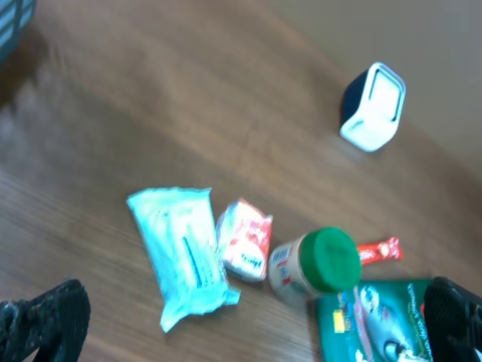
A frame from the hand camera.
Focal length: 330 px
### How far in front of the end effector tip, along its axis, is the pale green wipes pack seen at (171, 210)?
0.195 metres

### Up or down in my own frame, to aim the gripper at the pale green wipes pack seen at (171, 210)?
down

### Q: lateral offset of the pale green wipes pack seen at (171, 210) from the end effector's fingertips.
0.082 metres to the left

